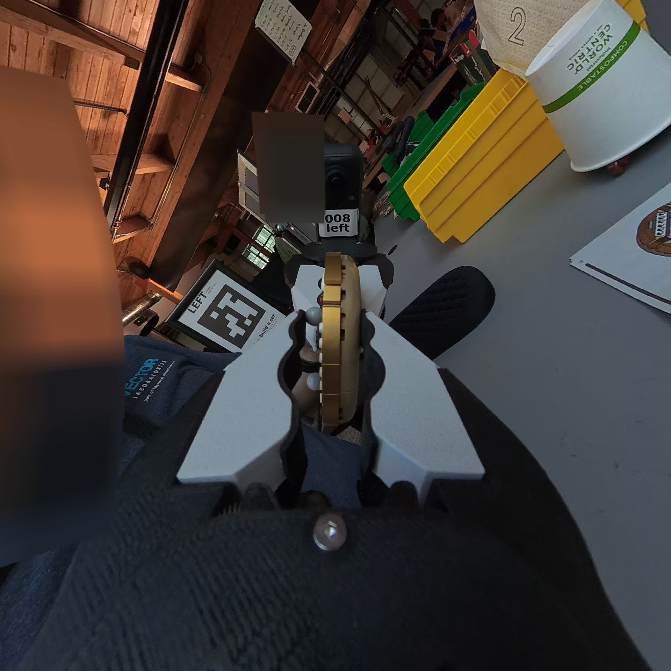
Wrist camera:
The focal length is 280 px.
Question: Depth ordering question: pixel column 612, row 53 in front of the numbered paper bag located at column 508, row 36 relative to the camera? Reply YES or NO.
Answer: YES

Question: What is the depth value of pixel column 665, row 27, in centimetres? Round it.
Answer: It's roughly 34 centimetres from the lens.

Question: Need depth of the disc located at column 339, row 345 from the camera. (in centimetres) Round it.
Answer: About 13 centimetres from the camera.

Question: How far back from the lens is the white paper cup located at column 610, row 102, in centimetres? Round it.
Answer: 24 centimetres.

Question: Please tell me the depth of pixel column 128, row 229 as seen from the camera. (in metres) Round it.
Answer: It's 4.76 metres away.

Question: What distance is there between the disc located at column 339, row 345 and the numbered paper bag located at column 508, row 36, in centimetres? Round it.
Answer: It's about 56 centimetres.

